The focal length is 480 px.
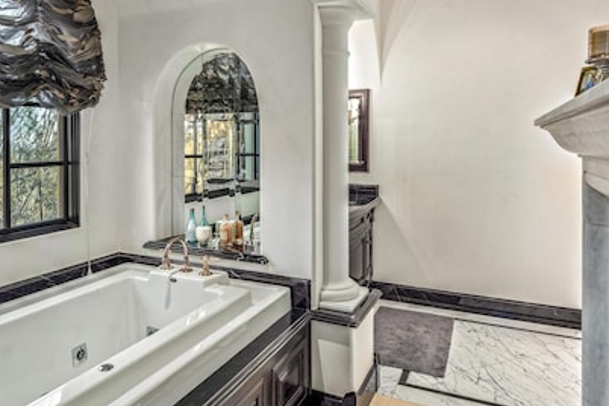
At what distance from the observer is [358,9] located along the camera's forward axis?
2.47 meters

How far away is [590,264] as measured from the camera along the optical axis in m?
2.17

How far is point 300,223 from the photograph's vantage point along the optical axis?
2.57 meters

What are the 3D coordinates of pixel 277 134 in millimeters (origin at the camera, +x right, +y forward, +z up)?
(-149, 2569, 372)

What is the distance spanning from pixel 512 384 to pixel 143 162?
267 cm

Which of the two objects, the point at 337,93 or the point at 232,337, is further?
the point at 337,93

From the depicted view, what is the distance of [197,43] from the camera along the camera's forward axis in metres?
2.71

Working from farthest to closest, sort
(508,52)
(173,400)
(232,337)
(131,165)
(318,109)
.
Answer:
1. (508,52)
2. (131,165)
3. (318,109)
4. (232,337)
5. (173,400)

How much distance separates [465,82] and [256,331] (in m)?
2.93

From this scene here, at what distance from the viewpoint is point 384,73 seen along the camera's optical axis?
14.4 feet

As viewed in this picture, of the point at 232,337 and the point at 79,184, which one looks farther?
the point at 79,184

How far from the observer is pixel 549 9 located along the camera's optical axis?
3.84m

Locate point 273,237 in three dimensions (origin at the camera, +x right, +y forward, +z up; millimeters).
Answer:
(-179, 2650, -187)

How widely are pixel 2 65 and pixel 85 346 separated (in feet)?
4.75

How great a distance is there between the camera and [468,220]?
425 centimetres

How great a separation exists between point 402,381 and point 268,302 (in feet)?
4.03

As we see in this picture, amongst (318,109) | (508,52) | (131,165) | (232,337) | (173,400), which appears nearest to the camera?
(173,400)

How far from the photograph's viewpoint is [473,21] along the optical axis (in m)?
4.04

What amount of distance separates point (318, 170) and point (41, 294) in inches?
62.2

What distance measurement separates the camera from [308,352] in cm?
254

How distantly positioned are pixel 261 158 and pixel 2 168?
1385 millimetres

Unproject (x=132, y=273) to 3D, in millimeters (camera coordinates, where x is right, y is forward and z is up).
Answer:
(-1018, 2754, -415)

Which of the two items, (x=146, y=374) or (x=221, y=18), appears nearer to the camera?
(x=146, y=374)
